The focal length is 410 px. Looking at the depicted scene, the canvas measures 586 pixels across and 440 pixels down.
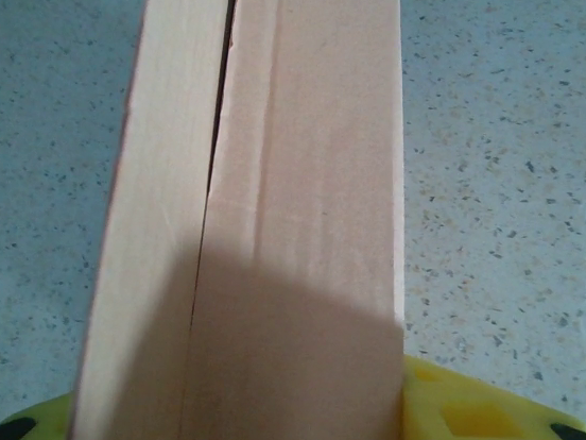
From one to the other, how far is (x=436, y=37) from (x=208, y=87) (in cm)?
18.8

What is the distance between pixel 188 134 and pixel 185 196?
0.011 m

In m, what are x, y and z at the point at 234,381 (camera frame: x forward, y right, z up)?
(0.068, -0.010, -0.027)

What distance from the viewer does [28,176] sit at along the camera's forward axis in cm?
24.1

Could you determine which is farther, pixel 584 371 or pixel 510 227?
pixel 510 227

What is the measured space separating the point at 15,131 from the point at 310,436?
0.277m

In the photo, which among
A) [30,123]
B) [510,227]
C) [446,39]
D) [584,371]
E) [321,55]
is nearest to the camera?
[321,55]

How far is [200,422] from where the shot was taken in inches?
2.44

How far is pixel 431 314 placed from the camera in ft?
0.563

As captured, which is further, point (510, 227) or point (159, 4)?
point (510, 227)

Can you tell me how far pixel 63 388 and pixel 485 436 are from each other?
0.193m

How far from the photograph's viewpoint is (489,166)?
191mm

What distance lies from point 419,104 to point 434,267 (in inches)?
3.32

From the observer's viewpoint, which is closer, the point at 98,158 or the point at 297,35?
the point at 297,35

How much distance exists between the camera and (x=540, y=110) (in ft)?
0.646

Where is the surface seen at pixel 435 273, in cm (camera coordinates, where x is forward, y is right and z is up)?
(17.7, 6.1, -2.3)

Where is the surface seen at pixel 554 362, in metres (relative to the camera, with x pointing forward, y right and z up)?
(0.157, 0.099, -0.054)

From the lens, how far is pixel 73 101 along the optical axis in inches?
10.13

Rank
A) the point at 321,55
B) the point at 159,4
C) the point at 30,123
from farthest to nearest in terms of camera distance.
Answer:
the point at 30,123 → the point at 321,55 → the point at 159,4

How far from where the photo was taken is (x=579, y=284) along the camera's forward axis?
0.166 m

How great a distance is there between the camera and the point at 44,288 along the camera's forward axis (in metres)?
0.210

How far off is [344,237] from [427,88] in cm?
16.4

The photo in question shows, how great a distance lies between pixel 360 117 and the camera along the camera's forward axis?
0.084 metres
